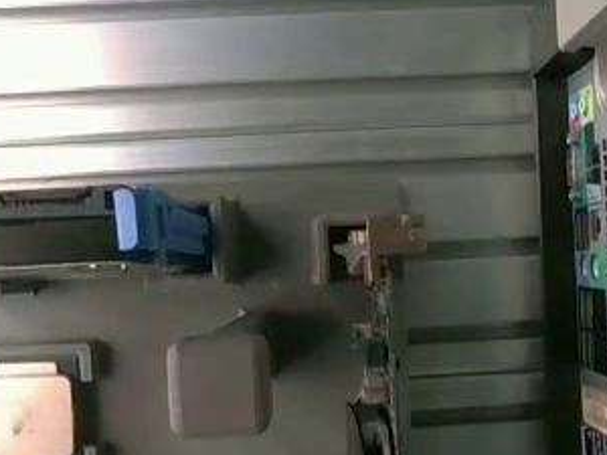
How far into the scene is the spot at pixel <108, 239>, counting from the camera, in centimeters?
Somewhere near 22.4 centimeters.
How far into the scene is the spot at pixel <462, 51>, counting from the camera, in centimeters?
Somewhere near 37.9 centimeters.
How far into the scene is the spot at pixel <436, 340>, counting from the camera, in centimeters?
Somewhere near 37.5 centimeters.
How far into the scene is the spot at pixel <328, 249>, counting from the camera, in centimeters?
Somewhere near 33.9 centimeters.
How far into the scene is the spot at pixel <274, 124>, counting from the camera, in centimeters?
Somewhere near 38.2 centimeters.
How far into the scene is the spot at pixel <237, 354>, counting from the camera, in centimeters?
Somewhere near 23.3 centimeters.
